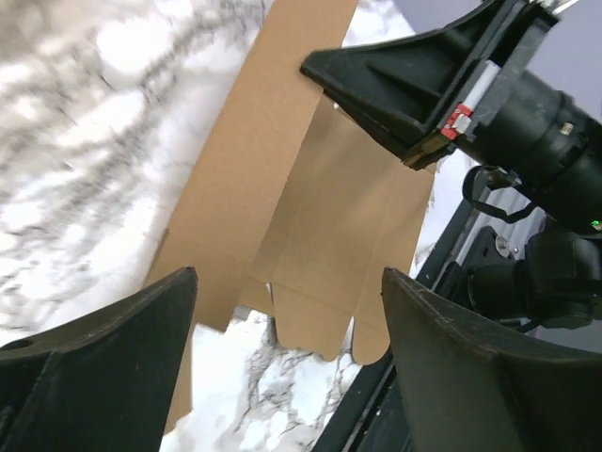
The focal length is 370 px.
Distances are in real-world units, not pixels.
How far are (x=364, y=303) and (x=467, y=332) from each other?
0.889 feet

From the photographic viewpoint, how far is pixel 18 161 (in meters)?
0.233

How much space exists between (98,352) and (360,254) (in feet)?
0.979

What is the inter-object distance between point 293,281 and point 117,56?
22.7 centimetres

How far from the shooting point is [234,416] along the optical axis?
262 millimetres

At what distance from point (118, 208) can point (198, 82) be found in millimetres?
134

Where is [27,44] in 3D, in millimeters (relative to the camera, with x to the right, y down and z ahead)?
(-192, -129, 255)

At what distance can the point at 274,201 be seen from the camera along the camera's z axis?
20.2 cm

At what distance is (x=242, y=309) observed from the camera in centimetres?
28.7

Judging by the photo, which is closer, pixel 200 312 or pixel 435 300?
pixel 435 300

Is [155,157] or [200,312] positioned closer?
[200,312]

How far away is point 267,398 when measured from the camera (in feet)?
0.914

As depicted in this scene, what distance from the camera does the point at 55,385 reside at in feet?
0.212

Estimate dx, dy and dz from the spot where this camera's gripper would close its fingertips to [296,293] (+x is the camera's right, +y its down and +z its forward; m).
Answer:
(0.001, 0.034, 0.163)

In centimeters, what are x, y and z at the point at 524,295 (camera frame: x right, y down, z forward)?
(22.3, 6.5, 36.9)

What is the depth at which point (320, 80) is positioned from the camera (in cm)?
21.4

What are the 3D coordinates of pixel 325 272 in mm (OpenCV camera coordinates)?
(20, 38, 333)

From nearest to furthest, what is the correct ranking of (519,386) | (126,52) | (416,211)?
(519,386)
(126,52)
(416,211)

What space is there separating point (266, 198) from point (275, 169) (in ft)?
0.057

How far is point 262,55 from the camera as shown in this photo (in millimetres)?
215

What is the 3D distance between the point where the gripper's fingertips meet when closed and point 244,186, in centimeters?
7.3

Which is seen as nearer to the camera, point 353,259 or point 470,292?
point 353,259

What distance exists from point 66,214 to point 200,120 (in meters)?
0.129

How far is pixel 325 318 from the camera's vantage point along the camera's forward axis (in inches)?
12.65

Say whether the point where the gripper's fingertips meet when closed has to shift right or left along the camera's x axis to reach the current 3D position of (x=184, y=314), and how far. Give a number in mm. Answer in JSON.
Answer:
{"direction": "left", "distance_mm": 36}

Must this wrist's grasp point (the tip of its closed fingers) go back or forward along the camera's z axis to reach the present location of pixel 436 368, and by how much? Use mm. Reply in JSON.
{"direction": "back", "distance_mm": 62}

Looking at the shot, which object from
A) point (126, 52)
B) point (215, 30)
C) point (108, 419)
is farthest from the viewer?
point (215, 30)
